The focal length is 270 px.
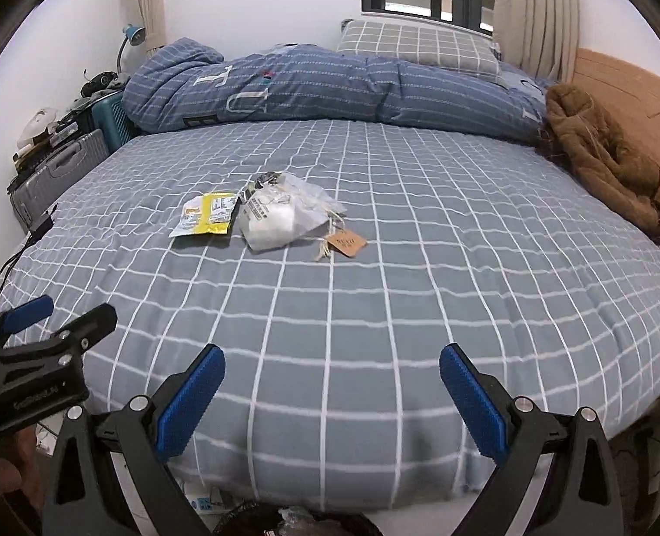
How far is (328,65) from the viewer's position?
0.622m

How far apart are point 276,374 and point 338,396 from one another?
1.83 inches

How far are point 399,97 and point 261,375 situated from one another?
31.19 inches

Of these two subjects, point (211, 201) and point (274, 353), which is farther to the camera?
point (211, 201)

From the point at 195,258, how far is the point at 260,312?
0.391 ft

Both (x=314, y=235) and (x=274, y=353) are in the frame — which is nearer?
(x=274, y=353)

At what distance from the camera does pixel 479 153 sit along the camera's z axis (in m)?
0.574

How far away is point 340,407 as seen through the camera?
0.158 metres

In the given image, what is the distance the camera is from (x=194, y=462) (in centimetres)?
14.1

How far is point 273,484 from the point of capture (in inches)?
5.40

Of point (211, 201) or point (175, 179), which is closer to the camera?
point (211, 201)

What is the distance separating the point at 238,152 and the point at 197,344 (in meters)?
0.484

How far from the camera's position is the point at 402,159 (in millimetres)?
498

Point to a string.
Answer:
(346, 244)

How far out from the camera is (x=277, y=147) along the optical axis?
1.796 feet

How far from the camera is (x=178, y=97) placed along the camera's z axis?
715mm

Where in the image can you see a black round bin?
[302, 532]

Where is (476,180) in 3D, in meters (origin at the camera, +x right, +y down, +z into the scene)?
(0.275, -0.167, 0.431)

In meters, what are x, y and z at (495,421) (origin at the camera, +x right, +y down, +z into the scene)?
(0.049, 0.045, 0.058)
